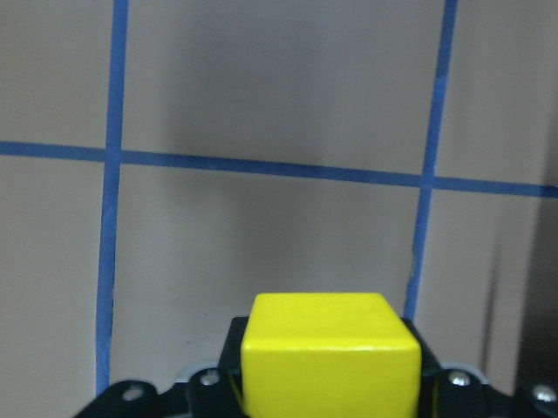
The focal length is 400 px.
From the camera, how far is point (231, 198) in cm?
32.7

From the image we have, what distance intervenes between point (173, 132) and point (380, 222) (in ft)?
0.610

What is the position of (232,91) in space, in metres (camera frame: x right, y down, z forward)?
(-0.040, -0.093, 0.321)

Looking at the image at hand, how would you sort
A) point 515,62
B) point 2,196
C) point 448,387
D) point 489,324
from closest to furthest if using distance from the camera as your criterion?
1. point 448,387
2. point 2,196
3. point 515,62
4. point 489,324

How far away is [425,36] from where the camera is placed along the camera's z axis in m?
0.330

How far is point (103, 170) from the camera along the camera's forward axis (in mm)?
311

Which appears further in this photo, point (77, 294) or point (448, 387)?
point (77, 294)

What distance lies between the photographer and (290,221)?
0.336 meters

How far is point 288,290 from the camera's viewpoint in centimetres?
34.1

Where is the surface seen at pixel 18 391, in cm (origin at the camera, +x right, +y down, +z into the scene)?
(-21.1, 14.7, 31.9)

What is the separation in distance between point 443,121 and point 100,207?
0.287 m

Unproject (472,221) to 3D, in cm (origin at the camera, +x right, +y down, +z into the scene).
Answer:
(16.5, 1.2, 35.2)

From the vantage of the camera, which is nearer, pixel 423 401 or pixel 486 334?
pixel 423 401

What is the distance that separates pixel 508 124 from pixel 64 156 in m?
0.366

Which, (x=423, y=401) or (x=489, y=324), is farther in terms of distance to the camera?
(x=489, y=324)

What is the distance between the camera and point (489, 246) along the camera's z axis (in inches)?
14.05

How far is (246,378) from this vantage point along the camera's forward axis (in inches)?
4.54

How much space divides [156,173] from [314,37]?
0.546 feet

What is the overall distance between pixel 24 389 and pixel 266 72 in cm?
31.9

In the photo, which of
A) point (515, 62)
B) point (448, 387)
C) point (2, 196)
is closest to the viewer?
point (448, 387)

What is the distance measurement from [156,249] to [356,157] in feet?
0.592

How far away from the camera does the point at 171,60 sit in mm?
314

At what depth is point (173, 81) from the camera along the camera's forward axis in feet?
1.037
